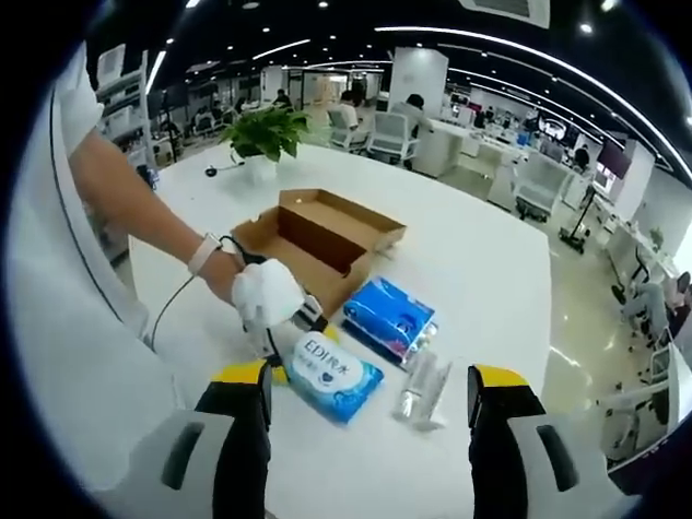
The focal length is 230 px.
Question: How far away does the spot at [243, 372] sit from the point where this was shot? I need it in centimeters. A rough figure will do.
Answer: 9 cm from the camera.

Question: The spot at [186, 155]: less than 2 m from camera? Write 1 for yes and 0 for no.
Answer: 0

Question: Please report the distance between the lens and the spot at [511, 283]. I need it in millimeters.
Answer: The spot at [511, 283] sits about 504 mm away.

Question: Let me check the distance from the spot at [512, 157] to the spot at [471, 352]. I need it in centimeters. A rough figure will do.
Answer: Roughly 273 cm in a straight line.

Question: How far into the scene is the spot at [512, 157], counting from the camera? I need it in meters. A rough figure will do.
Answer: 2.00 m, roughly.

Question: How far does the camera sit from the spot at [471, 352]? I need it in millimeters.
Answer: 372 mm or so.

